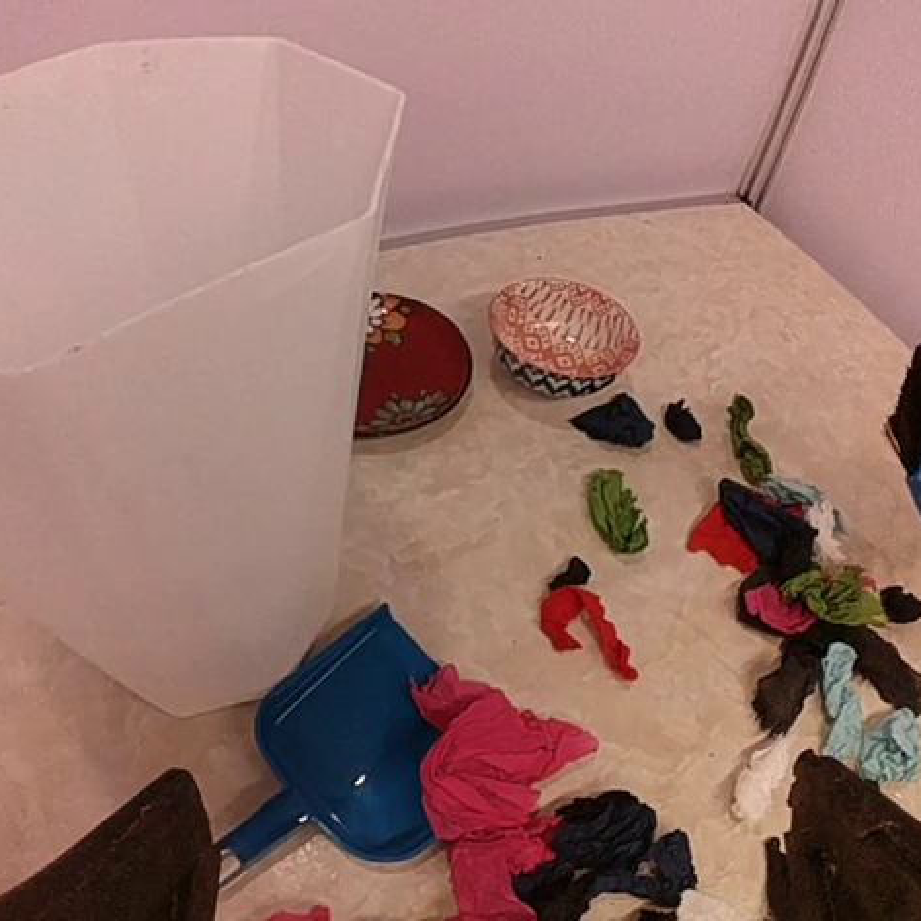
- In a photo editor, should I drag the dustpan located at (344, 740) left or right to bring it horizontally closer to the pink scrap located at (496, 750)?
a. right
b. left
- a. right
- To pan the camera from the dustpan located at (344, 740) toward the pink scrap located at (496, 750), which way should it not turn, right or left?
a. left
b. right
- a. left
